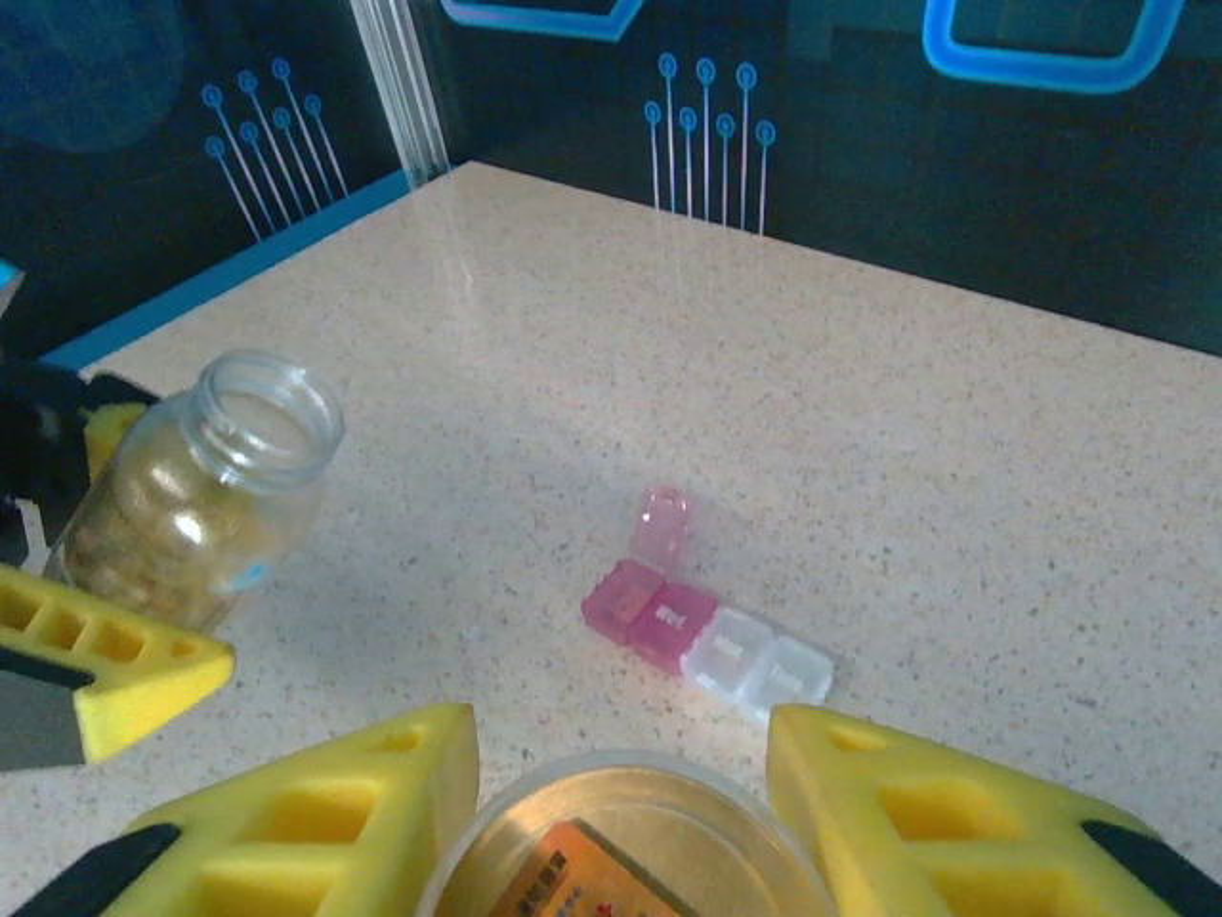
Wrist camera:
What gripper opening do I need for the bottle at (205, 495) (cm)? 4.7cm.
What's the camera depth reading for the round gold-faced lid (cm)? 7.1cm.
Need to know how long the bottle at (205, 495) is before moving on. (in cm) 7.4cm.
Length of the straight line joining the round gold-faced lid at (690, 831) and the bottle at (205, 495) (cm)? 15.0cm.
Give the depth of the bottle at (205, 495) relative to the camera. (in cm) 17.6cm.
